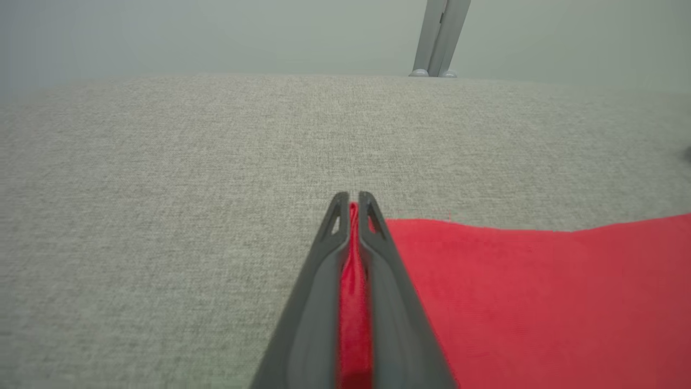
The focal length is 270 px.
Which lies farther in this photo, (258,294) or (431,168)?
(431,168)

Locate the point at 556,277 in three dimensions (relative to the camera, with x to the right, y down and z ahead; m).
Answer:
(0.087, 0.040, 0.108)

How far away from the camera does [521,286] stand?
0.106 m

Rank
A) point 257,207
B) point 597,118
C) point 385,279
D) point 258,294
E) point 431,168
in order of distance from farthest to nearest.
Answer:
1. point 597,118
2. point 431,168
3. point 257,207
4. point 258,294
5. point 385,279

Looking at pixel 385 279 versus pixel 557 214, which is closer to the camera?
pixel 385 279

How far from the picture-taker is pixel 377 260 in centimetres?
7.5

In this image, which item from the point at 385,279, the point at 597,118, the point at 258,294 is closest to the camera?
the point at 385,279

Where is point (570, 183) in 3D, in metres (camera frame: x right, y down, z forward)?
(0.126, 0.001, 0.147)

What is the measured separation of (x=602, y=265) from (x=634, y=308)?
0.064ft

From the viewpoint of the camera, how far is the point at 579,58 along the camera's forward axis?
52.5 centimetres

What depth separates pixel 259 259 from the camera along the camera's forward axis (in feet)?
0.363

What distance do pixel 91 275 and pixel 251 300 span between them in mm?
70

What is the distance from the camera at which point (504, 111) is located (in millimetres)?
199

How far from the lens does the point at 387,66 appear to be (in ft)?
1.678

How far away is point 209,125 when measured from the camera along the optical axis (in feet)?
0.562

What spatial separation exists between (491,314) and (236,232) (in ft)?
0.362

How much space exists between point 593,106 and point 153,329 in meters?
0.322

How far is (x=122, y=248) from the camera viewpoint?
0.111m

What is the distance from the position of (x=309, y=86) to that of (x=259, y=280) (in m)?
0.159

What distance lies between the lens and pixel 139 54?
45.7 cm

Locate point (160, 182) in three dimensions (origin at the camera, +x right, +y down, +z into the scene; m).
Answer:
(-0.101, 0.000, 0.136)

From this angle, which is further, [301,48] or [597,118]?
[301,48]

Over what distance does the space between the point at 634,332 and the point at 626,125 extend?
0.179 m
